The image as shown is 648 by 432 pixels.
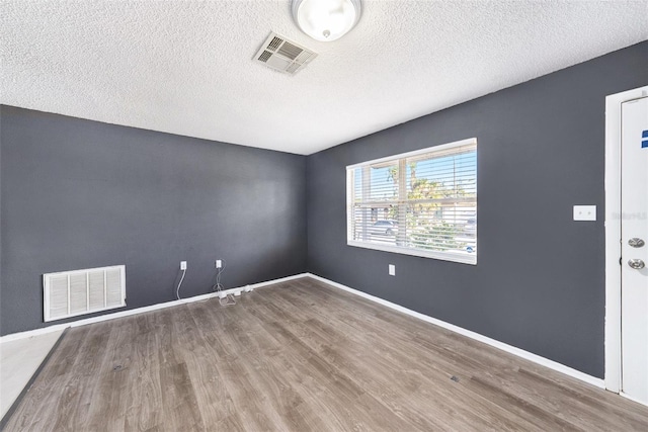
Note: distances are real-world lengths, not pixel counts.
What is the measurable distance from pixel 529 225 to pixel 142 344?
3774 millimetres

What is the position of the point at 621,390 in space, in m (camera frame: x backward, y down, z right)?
(-1.66, 1.20, 2.06)

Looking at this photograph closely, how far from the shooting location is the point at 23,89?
214 cm

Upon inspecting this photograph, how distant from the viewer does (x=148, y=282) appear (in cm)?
318

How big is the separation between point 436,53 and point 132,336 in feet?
12.5

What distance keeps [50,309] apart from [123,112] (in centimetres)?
227

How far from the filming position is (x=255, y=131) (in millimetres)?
3318

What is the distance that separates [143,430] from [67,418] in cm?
56

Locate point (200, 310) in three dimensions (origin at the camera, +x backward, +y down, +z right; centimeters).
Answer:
(-319, 125, -163)

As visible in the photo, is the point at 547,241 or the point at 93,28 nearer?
the point at 93,28

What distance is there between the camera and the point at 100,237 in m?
2.90

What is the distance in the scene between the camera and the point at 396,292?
3.14 metres

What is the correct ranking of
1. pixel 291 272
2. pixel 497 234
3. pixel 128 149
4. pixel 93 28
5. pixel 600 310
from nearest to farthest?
1. pixel 93 28
2. pixel 600 310
3. pixel 497 234
4. pixel 128 149
5. pixel 291 272

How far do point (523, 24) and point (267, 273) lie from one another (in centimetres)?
419

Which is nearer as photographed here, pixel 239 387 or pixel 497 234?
pixel 239 387

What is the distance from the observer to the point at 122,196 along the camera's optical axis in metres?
3.04

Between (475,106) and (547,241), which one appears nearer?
(547,241)

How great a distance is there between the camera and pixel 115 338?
2.48 m

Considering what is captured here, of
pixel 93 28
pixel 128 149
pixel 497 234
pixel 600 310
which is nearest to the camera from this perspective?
pixel 93 28

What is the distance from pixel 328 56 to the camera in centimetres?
174

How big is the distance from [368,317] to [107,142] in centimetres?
383

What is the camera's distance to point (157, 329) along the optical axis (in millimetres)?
2674

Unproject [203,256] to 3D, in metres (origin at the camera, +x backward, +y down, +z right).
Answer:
(-3.62, 0.61, -1.82)
